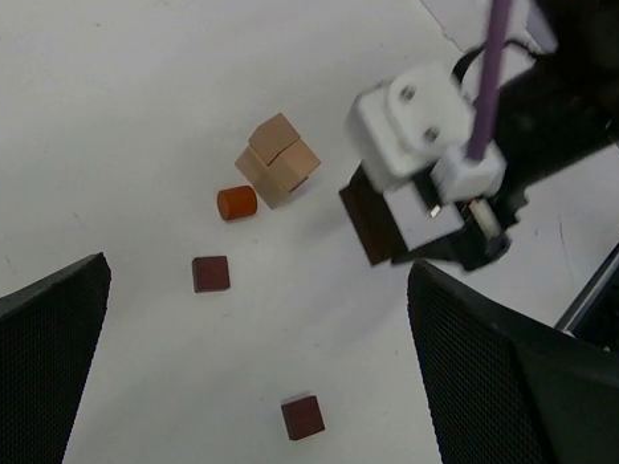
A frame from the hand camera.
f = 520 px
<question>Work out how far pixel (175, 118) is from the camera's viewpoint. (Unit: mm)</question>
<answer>About 505 millimeters</answer>
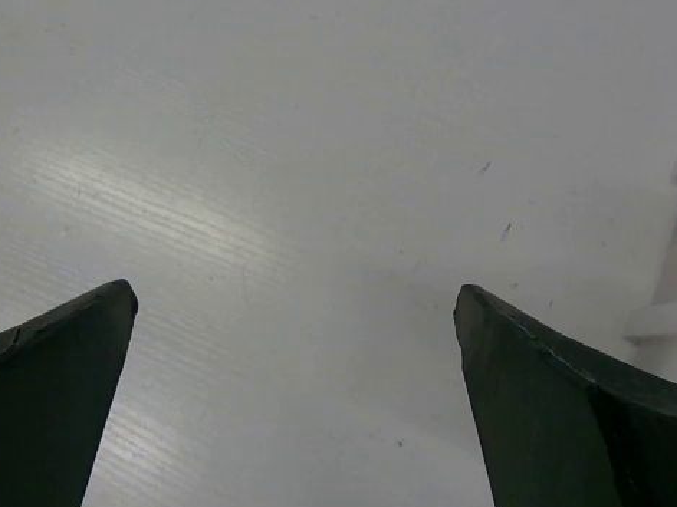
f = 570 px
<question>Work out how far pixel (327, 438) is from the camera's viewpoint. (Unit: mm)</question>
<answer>About 286 millimeters</answer>
